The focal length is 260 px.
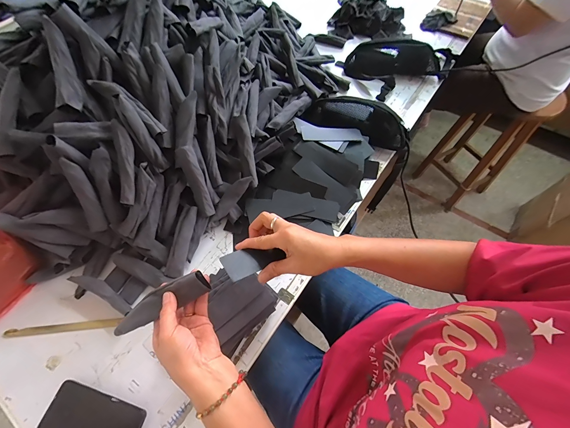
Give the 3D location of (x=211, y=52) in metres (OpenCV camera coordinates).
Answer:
(-0.156, -0.342, 0.559)

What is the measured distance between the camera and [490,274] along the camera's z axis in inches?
12.93

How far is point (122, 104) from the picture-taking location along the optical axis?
45.5cm

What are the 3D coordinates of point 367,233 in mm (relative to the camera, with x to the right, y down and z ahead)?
(458, 107, 1471)

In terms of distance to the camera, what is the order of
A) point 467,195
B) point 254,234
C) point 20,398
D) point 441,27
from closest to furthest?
point 254,234, point 20,398, point 441,27, point 467,195

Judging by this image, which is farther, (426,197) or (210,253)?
(426,197)

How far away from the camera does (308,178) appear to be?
61.4 cm

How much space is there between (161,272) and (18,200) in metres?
0.290

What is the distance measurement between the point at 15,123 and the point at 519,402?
76.7 centimetres

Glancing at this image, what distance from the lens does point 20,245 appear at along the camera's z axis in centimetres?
51.4

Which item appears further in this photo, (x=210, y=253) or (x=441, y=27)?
(x=441, y=27)

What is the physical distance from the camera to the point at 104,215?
1.682 ft

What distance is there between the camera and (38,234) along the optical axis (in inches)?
19.94

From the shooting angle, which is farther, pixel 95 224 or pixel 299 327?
pixel 299 327

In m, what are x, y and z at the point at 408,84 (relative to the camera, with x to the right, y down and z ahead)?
(0.401, -0.420, 0.855)

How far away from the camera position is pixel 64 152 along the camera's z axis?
44.6cm

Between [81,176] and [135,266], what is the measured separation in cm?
19.5

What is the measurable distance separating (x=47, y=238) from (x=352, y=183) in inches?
25.40

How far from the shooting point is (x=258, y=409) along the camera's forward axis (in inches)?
12.72

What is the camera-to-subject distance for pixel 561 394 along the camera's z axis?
183mm

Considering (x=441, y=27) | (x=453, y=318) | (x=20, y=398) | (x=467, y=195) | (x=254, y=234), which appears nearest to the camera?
(x=453, y=318)

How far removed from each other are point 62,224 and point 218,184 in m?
0.307

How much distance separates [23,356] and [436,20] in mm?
1506
